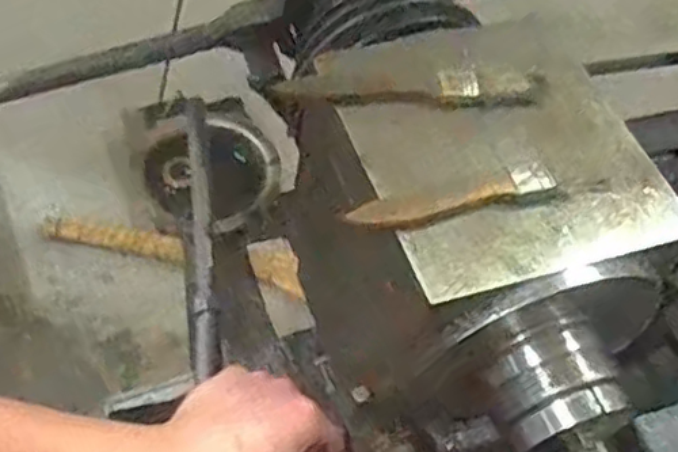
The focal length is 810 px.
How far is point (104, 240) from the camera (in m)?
1.519
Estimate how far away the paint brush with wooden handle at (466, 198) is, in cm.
41.2
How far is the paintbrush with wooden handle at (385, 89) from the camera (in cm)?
45.1
